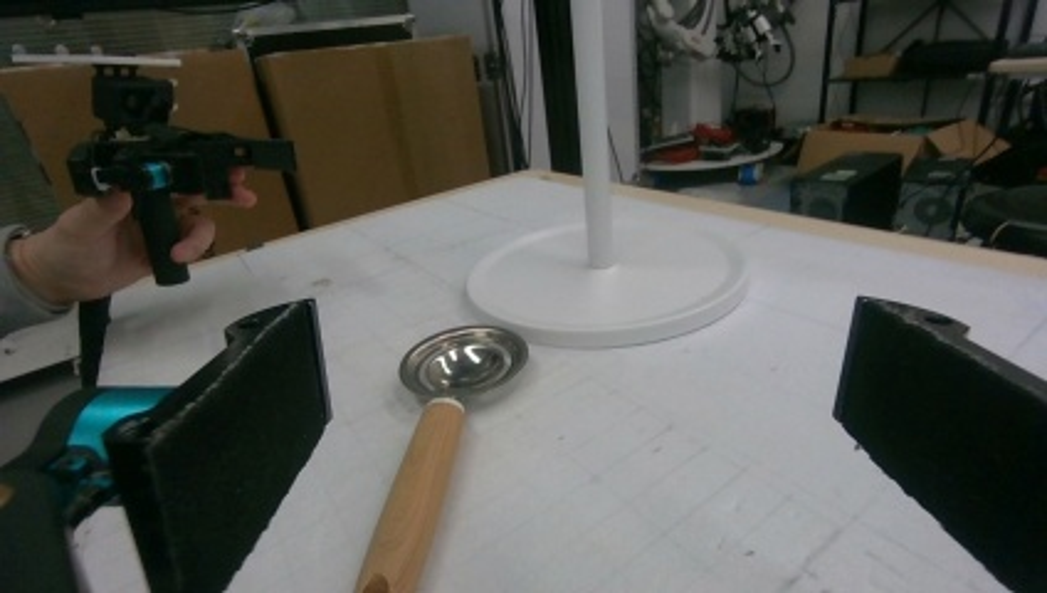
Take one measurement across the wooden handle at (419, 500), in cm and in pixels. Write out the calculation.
Real span ≈ 2.1 cm
Edge pixels: (391, 491), (440, 508)
Span in the image = √((440 − 391)² + (508 − 491)²) = 52 px
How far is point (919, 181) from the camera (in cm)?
146.6
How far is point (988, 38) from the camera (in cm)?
236.6
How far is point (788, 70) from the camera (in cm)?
302.7
